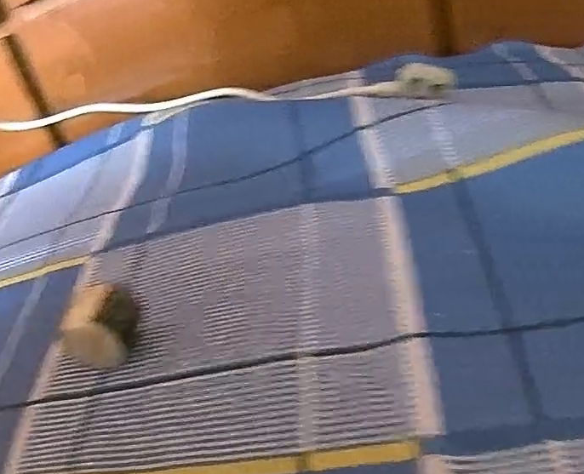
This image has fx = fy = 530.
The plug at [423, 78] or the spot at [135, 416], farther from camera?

The farther one is the plug at [423, 78].

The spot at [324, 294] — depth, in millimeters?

Close to 215 mm.

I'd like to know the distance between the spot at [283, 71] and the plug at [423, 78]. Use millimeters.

The distance is about 166 mm.

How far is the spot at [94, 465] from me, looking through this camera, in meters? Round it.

The depth is 0.17 m.

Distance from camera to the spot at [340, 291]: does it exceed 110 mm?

Yep.

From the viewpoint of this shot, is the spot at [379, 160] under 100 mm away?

Nope.

